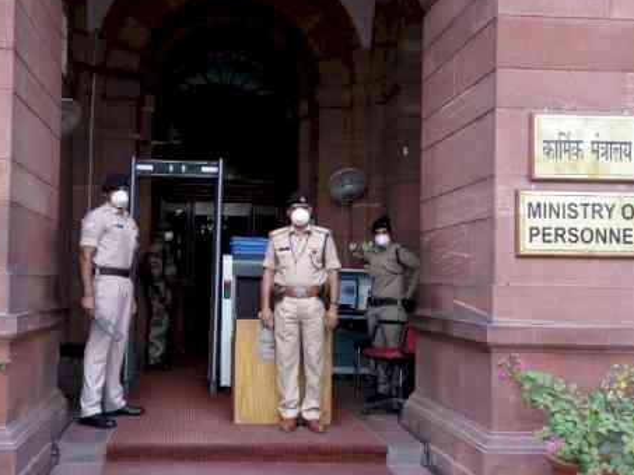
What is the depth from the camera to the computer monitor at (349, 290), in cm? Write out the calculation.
Edge pixels: (349, 275), (348, 309)
True size across the line of sight ≈ 39.7 cm
Size in pixels = √((349 - 348)² + (309 - 275)²) = 34 px
Focal length ≈ 730 px
Distance from the camera = focal length · true size / size in pixels = 730 · 39.7 / 34 = 852.4 cm
